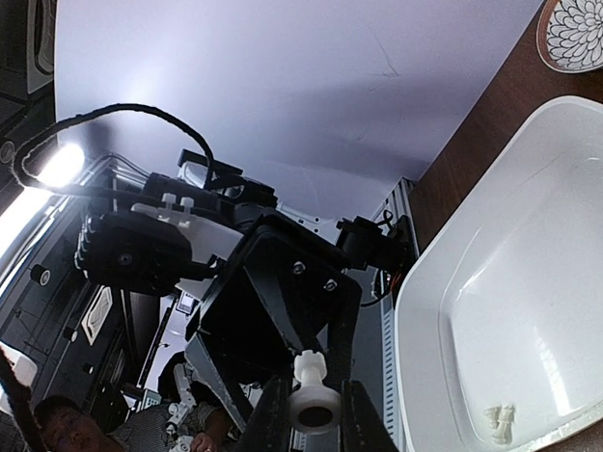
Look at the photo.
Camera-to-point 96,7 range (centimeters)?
50.3 centimeters
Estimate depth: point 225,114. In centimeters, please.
67.3 centimeters
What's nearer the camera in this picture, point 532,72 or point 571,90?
point 571,90
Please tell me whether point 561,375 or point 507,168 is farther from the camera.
point 507,168
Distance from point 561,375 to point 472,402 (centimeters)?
12.2 centimeters
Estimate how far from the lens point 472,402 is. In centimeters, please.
30.7 centimeters
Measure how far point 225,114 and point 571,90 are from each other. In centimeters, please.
64.1 centimeters
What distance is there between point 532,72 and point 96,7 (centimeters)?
84.5 centimeters
